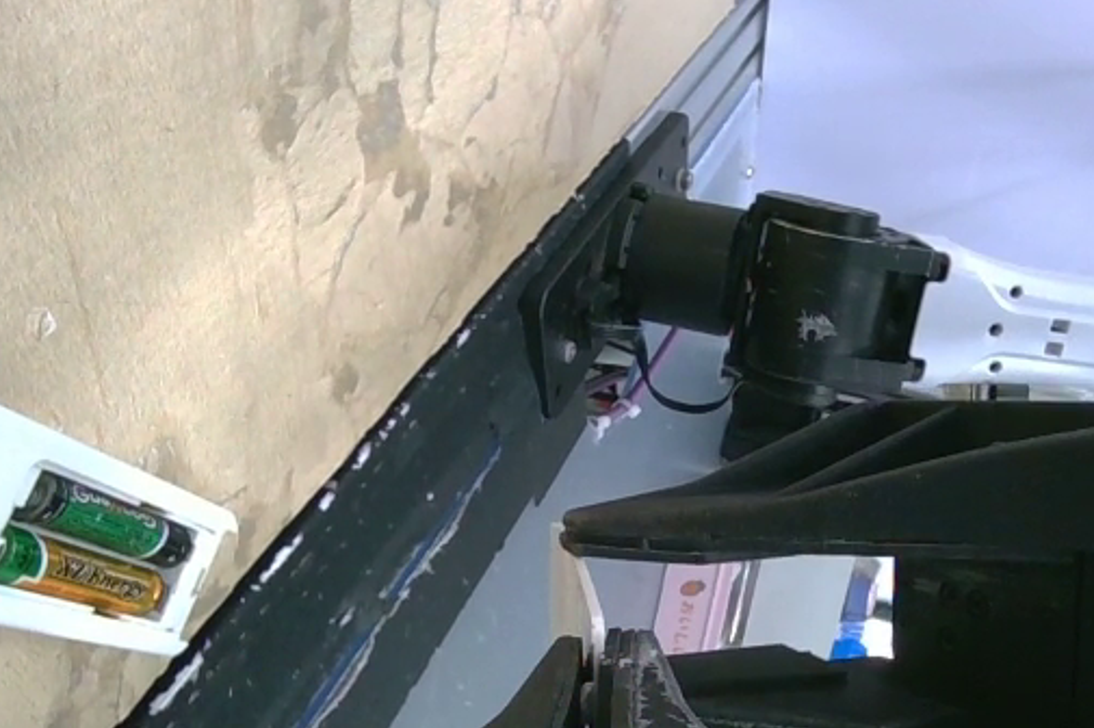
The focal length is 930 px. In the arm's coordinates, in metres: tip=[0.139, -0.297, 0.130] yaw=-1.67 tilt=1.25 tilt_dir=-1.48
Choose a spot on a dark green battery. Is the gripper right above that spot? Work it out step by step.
Dark green battery: pixel (66, 508)
Spot straight below the gripper: (607, 641)
Offset right in the image ≈ -0.002 m
Offset up in the image ≈ 0.001 m
Image right, in the arm's axes = (cos(yaw), sin(yaw)) = (cos(-1.67), sin(-1.67)) = (-0.099, -0.995)
Image up, in the arm's axes = (-sin(yaw), cos(yaw)) = (0.995, -0.099)
Move = offset right × image right + offset up × image up = -0.002 × (-0.099, -0.995) + 0.001 × (0.995, -0.099) = (0.001, 0.002) m
Target = tip + move = (0.139, -0.297) + (0.001, 0.002) = (0.140, -0.295) m
Length of the move = √(0.001² + 0.002²) = 0.002 m
Lined up (within 0.02 m)? 0.002 < 0.02, so yes
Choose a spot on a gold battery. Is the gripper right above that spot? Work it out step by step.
Gold battery: pixel (40, 566)
Spot straight below the gripper: (607, 641)
Offset right in the image ≈ -0.012 m
Offset up in the image ≈ -0.005 m (as if seen from straight overhead; perspective puts the point's pixel above the landing spot)
Image right, in the arm's axes = (cos(yaw), sin(yaw)) = (cos(-1.67), sin(-1.67)) = (-0.099, -0.995)
Image up, in the arm's axes = (-sin(yaw), cos(yaw)) = (0.995, -0.099)
Move = offset right × image right + offset up × image up = -0.012 × (-0.099, -0.995) + (-0.005) × (0.995, -0.099) = (-0.004, 0.012) m
Target = tip + move = (0.139, -0.297) + (-0.004, 0.012) = (0.135, -0.285) m
Length of the move = √((-0.004)² + 0.012²) = 0.013 m
Lined up (within 0.02 m)? 0.013 < 0.02, so yes
